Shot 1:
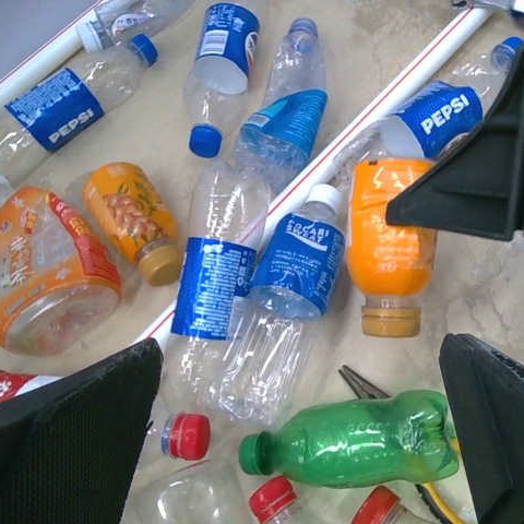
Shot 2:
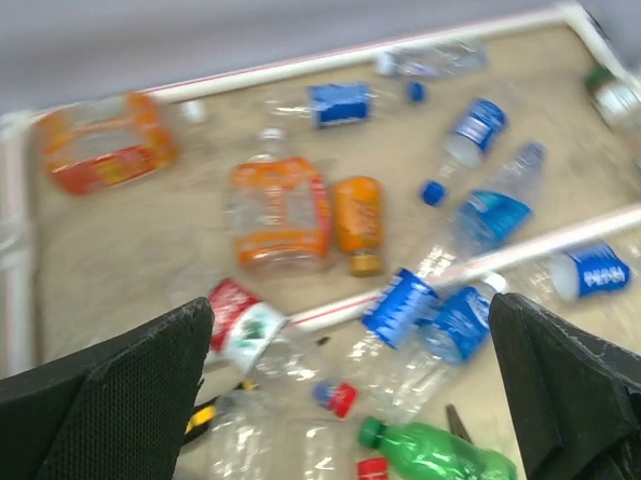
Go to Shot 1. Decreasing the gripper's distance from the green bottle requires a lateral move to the right.
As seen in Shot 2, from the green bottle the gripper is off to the left.
